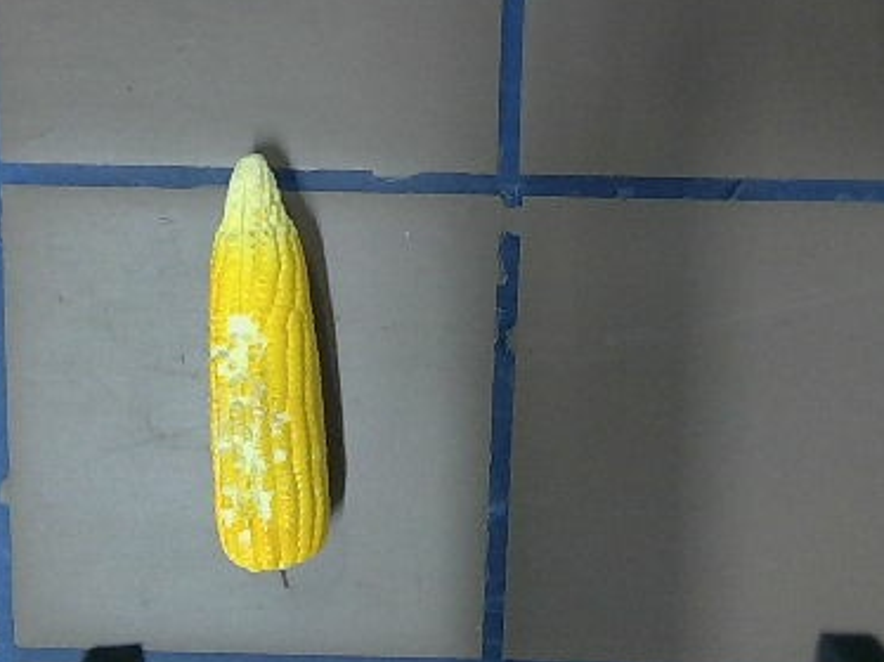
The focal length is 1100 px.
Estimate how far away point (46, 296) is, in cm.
51.1
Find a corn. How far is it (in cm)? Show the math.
Position in the image: (263, 334)
Edge pixels: (249, 157), (276, 567)
Size in pixels = √((276 − 249)² + (567 − 157)²) = 411 px
Real size ≈ 18.1 cm
Distance = focal length × real size / size in pixels = 1100 × 18.1 / 411 = 48.4 cm
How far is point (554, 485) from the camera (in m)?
0.52
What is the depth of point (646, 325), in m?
0.51
